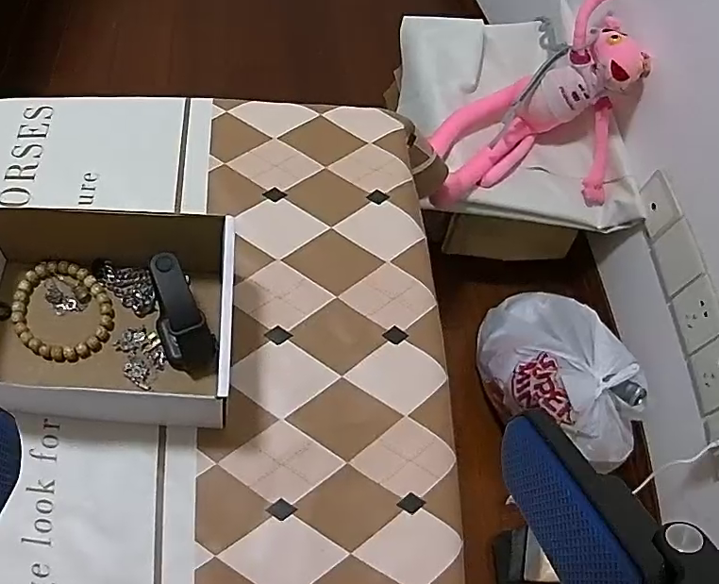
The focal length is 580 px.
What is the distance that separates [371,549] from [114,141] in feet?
1.232

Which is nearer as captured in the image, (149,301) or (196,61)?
(149,301)

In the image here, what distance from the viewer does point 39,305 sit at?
1.203 ft

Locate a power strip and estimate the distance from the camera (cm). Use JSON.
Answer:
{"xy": [704, 323], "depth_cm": 70.2}

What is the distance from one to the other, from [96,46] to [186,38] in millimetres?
202

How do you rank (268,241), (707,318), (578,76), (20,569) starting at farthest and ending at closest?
(578,76)
(707,318)
(268,241)
(20,569)

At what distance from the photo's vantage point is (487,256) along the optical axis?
91.6 centimetres

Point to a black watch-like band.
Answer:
(182, 323)

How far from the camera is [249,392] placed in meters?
0.376

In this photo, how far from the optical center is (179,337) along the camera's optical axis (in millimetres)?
339

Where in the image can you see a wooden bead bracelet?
(67,313)

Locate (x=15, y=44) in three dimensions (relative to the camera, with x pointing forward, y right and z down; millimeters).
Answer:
(1055, -758, -555)

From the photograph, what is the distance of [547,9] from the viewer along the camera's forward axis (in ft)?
3.272

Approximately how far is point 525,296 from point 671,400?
28.7 centimetres

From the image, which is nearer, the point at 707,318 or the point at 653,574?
the point at 653,574

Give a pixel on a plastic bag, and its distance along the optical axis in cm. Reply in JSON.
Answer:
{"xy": [558, 379], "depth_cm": 71.0}

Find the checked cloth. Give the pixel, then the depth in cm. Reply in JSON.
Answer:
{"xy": [341, 360], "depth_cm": 40.0}

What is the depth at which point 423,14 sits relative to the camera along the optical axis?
1359 millimetres

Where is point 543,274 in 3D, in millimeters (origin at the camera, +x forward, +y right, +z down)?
(991, 326, -27)

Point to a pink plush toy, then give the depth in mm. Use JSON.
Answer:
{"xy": [548, 96], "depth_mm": 838}

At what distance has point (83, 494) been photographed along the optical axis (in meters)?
0.319

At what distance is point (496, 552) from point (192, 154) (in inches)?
26.71

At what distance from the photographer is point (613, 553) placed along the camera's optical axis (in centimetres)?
7.6
